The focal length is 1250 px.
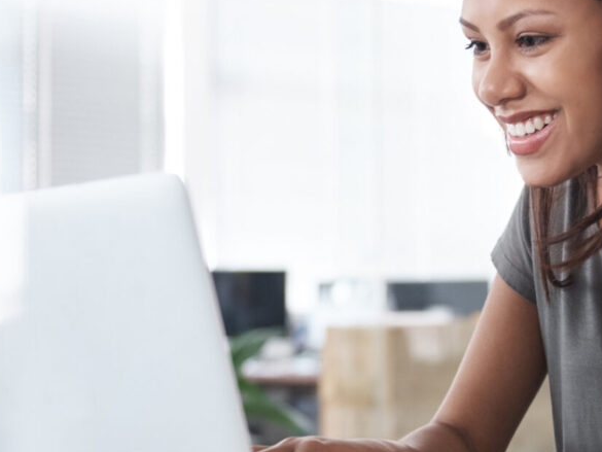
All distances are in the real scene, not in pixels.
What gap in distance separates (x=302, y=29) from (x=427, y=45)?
0.39 metres

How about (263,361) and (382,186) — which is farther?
(263,361)

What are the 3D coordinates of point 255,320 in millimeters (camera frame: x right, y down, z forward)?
(-149, 318, 4240)

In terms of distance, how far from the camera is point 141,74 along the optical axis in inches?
142

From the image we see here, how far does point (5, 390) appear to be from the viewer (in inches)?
33.4

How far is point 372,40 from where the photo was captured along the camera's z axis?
376 centimetres

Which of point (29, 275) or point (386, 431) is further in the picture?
point (386, 431)

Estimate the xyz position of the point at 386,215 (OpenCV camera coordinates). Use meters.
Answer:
(0.25, -0.03, 3.73)

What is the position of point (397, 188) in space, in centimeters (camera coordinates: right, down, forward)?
(29, -11, 374)

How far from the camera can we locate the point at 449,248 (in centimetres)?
388

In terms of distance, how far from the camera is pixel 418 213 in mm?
3788

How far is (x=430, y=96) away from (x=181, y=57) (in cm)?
75

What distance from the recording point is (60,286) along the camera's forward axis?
76cm

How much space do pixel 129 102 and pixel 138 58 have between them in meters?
0.14

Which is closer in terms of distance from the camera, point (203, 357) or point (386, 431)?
point (203, 357)

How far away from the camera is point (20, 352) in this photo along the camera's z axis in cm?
81

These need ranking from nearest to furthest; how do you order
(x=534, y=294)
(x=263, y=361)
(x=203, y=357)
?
1. (x=203, y=357)
2. (x=534, y=294)
3. (x=263, y=361)

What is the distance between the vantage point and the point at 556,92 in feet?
3.41

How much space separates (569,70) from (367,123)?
2.69 m

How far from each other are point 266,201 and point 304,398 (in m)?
1.18

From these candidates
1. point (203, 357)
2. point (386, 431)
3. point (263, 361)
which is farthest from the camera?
point (263, 361)

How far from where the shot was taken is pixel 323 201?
372 cm

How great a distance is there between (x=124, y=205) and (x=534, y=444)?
3.12 meters
